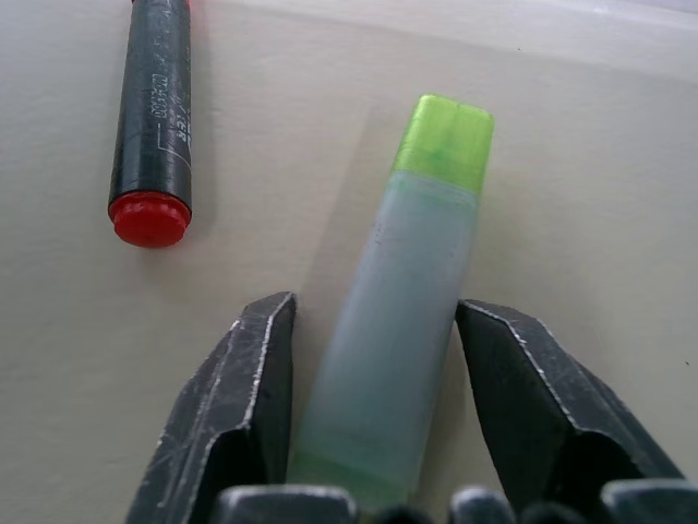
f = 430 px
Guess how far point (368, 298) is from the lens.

92 millimetres

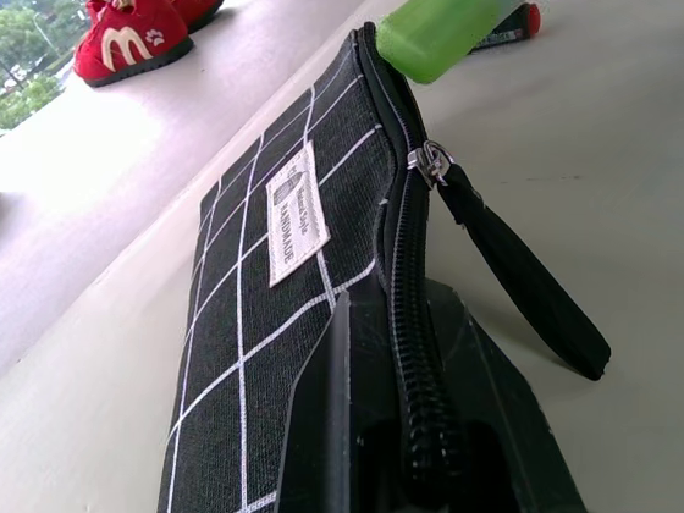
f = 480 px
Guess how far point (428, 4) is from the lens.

152 millimetres

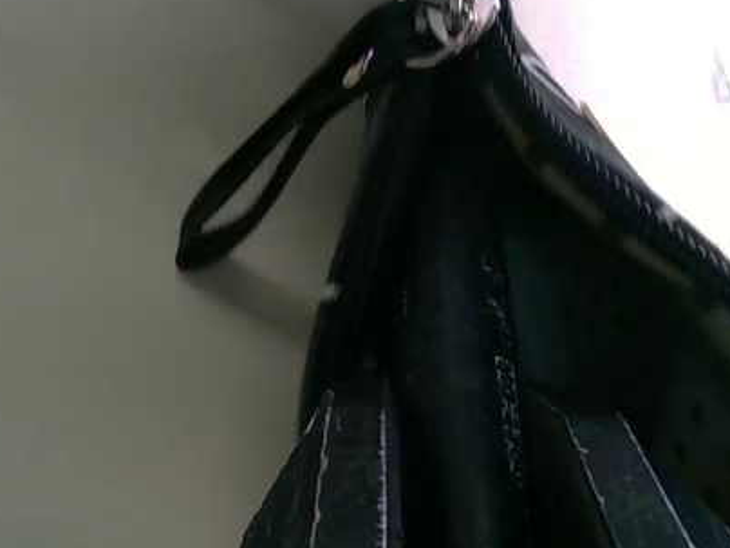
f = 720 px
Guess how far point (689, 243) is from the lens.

81 millimetres

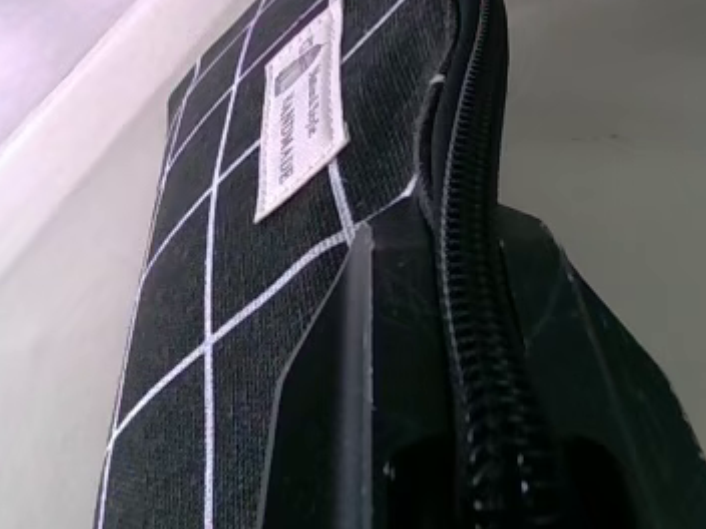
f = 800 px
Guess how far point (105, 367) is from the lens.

203 millimetres

